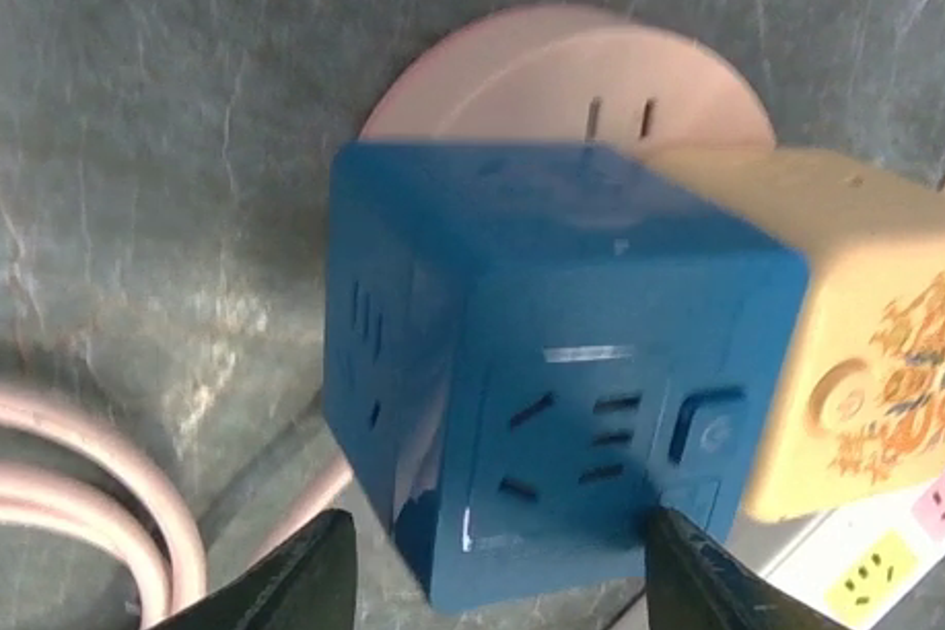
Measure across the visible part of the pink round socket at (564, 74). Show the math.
Actual size ≈ 7.1 cm
Endpoints: (403, 71), (743, 79)
Apparent size = √((743 - 403)² + (79 - 71)²) = 340 px
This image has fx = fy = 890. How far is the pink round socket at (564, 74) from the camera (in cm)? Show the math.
Distance from the camera = focal length × actual size / apparent size = 890 × 7.1 / 340 = 18.6 cm
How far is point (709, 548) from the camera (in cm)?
12.0
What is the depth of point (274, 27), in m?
0.17
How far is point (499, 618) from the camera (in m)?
0.28
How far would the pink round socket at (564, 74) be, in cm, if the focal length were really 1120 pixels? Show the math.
Distance from the camera = focal length × actual size / apparent size = 1120 × 7.1 / 340 = 23.4 cm
